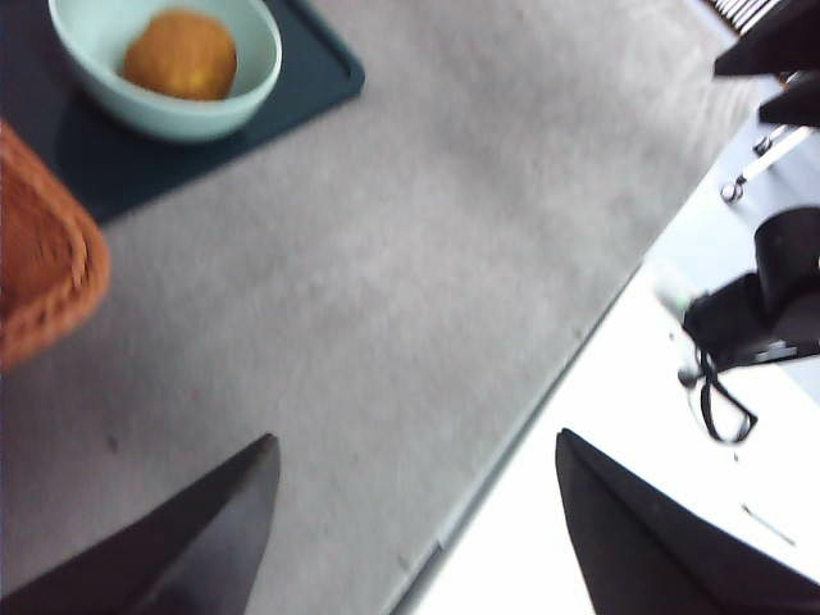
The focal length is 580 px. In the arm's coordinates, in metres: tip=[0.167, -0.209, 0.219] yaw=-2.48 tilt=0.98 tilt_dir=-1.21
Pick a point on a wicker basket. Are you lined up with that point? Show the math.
Wicker basket: pixel (55, 265)
Going straight down, the gripper lands at: (257, 574)
Gap right in the picture: about -0.111 m
Gap up in the picture: about 0.108 m
Picture right, in the arm's axes = (cos(yaw), sin(yaw)) = (cos(-2.48), sin(-2.48)) = (-0.789, -0.614)
Picture up, in the arm's axes = (-sin(yaw), cos(yaw)) = (0.614, -0.789)
Move = gap right * picture right + gap up * picture up = -0.111 * (-0.789, -0.614) + 0.108 * (0.614, -0.789) = (0.154, -0.017) m
New position = tip + move = (0.167, -0.209) + (0.154, -0.017) = (0.321, -0.226) m
Length of the move = sqrt(0.154^2 + (-0.017)^2) = 0.155 m
Lined up (within 0.02 m)? 0.155 >= 0.02, so no
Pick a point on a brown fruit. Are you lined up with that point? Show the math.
Brown fruit: pixel (183, 57)
Going straight down, the gripper lands at: (257, 574)
Gap right in the picture: about -0.090 m
Gap up in the picture: about 0.256 m
Picture right, in the arm's axes = (cos(yaw), sin(yaw)) = (cos(-2.48), sin(-2.48)) = (-0.789, -0.614)
Picture up, in the arm's axes = (-sin(yaw), cos(yaw)) = (0.614, -0.789)
Move = gap right * picture right + gap up * picture up = -0.090 * (-0.789, -0.614) + 0.256 * (0.614, -0.789) = (0.228, -0.147) m
New position = tip + move = (0.167, -0.209) + (0.228, -0.147) = (0.395, -0.356) m
Length of the move = sqrt(0.228^2 + (-0.147)^2) = 0.271 m
Lined up (within 0.02 m)? 0.271 >= 0.02, so no
